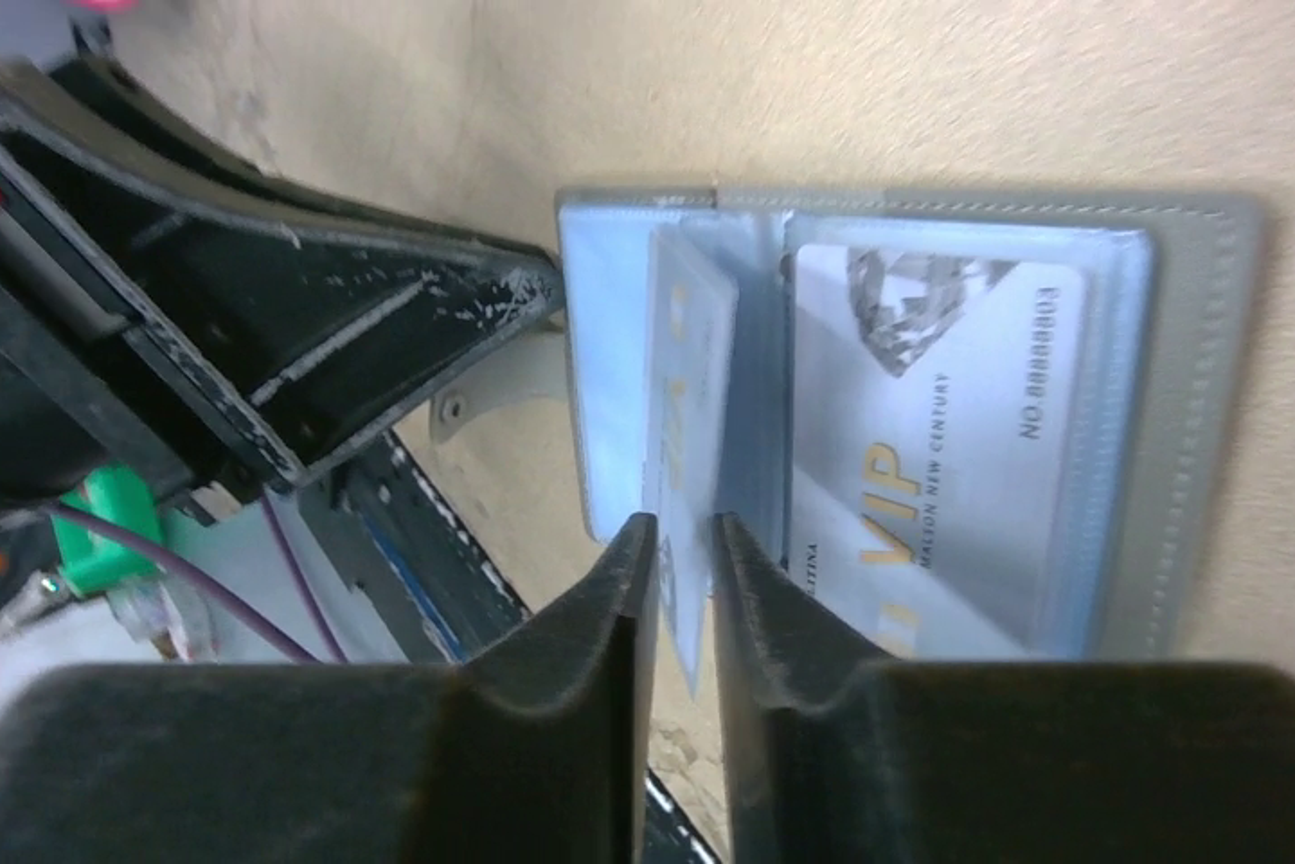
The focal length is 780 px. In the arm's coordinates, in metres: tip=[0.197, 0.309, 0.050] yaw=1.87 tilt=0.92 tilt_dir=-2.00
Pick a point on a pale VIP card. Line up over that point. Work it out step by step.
Pale VIP card: at (934, 333)
Where the gripper would land: (789, 479)
Error right in the picture ≈ 0.032 m
Error up in the picture ≈ 0.037 m
Picture right, in the arm's axes = (cos(yaw), sin(yaw)) = (cos(1.87), sin(1.87)) = (-0.295, 0.956)
Picture up, in the arm's axes = (-sin(yaw), cos(yaw)) = (-0.956, -0.295)
Move = error right × picture right + error up × picture up = 0.032 × (-0.295, 0.956) + 0.037 × (-0.956, -0.295) = (-0.045, 0.020) m
Goal = tip + move = (0.197, 0.309) + (-0.045, 0.020) = (0.152, 0.329) m
Length of the move = √((-0.045)² + 0.020²) = 0.049 m
Lined up before moving (within 0.02 m)? 0.049 ≥ 0.02, so no
